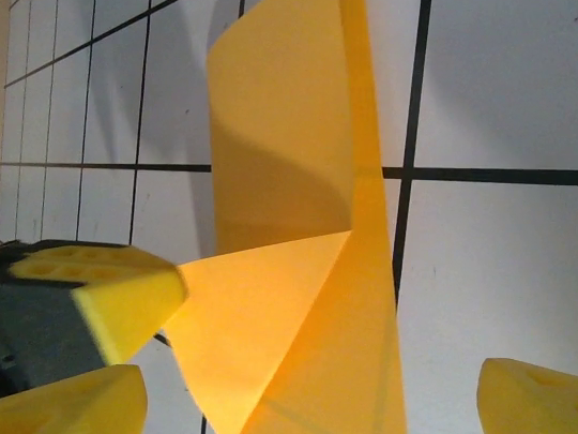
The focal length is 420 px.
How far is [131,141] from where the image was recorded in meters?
0.287

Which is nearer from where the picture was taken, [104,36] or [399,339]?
[399,339]

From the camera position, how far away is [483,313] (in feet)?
0.391

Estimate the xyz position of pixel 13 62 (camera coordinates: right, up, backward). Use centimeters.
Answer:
(-34.3, 19.2, -53.5)

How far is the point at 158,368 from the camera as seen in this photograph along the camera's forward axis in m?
0.249

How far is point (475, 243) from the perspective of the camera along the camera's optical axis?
122 mm

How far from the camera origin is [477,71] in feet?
0.407

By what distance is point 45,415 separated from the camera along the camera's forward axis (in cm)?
7.1

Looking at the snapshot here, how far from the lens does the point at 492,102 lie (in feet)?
0.395

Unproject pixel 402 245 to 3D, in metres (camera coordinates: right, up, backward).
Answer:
(0.038, -0.010, -0.139)

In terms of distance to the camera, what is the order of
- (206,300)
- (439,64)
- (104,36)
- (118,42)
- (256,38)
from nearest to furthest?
(439,64)
(206,300)
(256,38)
(118,42)
(104,36)

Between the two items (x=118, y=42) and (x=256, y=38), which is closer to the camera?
(x=256, y=38)

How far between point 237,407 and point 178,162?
13.5 cm

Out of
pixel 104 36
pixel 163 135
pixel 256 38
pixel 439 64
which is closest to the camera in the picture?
pixel 439 64

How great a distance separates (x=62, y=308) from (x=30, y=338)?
0.018 m

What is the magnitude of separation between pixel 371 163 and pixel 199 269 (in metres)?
0.079

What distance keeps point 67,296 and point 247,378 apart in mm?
78

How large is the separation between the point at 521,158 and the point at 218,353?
0.134m

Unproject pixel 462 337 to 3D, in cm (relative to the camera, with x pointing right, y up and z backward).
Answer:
(5.2, -3.6, -12.3)

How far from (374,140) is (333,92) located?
0.028 metres

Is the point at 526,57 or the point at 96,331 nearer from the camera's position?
the point at 526,57

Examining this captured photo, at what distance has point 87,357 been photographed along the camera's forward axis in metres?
0.151

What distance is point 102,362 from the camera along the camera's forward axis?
15.2cm
